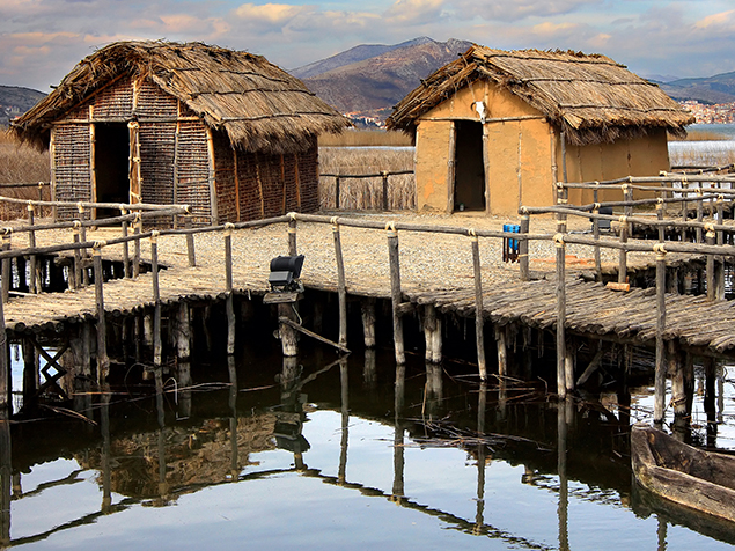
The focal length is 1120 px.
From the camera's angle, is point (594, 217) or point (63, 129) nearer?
point (594, 217)

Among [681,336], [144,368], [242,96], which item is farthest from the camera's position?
[242,96]

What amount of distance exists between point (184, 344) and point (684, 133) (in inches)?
623

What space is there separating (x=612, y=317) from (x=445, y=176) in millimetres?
12663

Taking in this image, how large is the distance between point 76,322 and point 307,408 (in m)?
3.19

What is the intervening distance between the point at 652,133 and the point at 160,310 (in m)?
14.8

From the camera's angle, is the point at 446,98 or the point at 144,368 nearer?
the point at 144,368

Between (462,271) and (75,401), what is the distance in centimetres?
602

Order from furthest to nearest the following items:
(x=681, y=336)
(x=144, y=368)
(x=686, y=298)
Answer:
(x=144, y=368), (x=686, y=298), (x=681, y=336)

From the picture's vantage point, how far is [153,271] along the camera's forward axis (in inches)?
612

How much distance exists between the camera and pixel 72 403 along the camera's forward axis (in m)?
15.4

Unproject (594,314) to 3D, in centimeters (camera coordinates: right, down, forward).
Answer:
(280, 48, 1372)

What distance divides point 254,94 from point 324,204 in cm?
709

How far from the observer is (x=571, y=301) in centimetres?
1450

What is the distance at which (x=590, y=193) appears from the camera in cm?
2375

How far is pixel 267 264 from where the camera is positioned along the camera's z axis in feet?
62.8

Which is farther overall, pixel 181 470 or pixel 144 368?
pixel 144 368

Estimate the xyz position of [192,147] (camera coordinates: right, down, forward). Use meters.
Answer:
(-3.51, -2.60, 22.91)

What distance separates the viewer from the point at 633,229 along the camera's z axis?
2078 centimetres

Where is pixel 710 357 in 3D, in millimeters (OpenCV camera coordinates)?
(3823, 915, 12311)

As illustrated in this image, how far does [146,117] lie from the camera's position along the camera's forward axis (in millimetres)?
23234

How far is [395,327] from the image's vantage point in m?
15.8

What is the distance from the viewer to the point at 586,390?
15132mm
